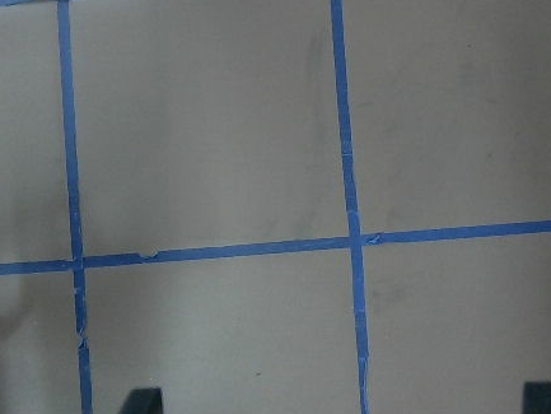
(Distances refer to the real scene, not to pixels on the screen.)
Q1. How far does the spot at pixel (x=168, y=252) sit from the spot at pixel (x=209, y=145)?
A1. 10.1 centimeters

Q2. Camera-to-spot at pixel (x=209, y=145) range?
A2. 52.2 centimeters

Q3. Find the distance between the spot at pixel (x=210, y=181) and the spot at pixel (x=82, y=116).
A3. 12.7 centimeters

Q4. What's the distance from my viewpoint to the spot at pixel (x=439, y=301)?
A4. 51.6 centimeters

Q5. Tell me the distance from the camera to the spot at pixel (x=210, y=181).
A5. 52.2 centimeters

